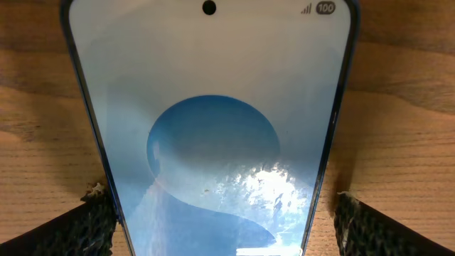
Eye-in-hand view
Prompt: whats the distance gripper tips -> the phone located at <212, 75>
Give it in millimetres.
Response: approx. 57 millimetres

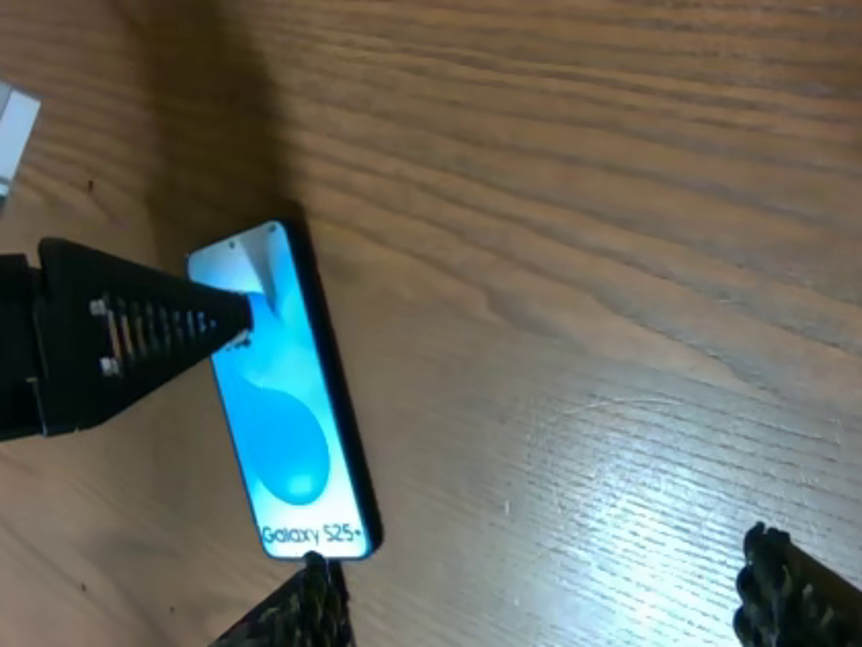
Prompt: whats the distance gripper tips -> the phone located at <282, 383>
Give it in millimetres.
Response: approx. 236 millimetres

